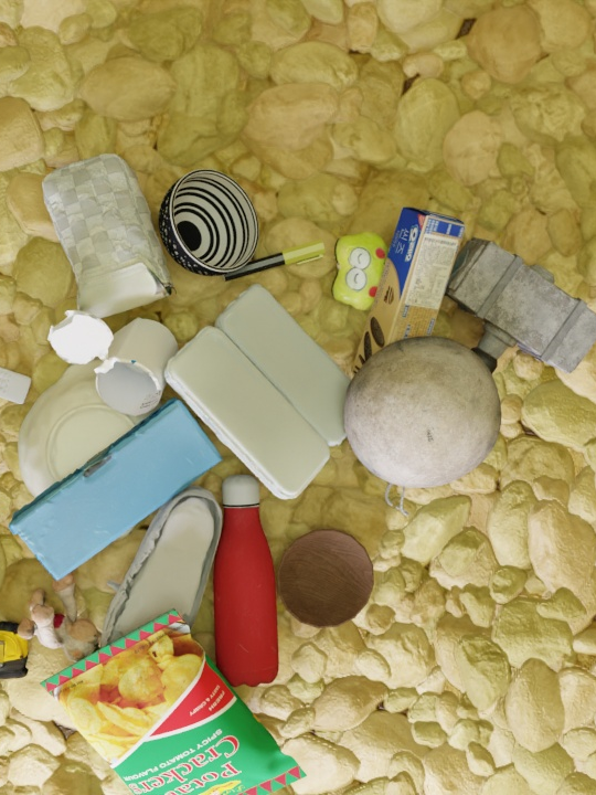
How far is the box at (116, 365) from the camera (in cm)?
112.7
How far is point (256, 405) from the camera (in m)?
1.13
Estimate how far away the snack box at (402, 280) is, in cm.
115.6
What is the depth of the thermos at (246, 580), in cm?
117.2
